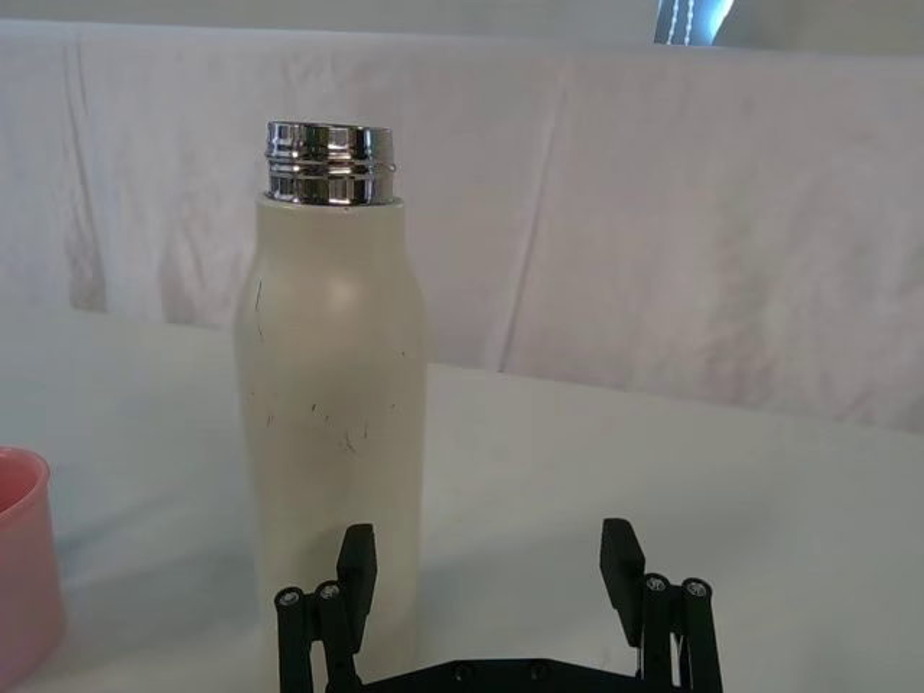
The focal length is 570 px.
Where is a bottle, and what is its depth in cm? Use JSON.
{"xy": [328, 324], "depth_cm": 18.1}
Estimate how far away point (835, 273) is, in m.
0.53
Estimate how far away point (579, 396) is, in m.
0.54
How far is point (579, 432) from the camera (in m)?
0.47
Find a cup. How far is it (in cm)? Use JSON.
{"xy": [31, 585], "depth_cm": 23.0}
